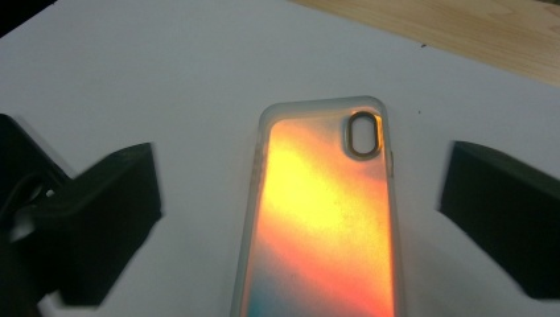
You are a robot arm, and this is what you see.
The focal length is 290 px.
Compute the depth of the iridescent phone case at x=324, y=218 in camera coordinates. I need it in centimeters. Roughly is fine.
15
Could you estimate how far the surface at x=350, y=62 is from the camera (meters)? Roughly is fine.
0.20
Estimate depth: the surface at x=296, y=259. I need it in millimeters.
141
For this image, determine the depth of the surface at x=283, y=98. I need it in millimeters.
195
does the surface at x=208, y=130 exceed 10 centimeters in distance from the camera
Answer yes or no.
Yes
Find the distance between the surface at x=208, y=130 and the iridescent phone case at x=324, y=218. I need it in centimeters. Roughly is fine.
10
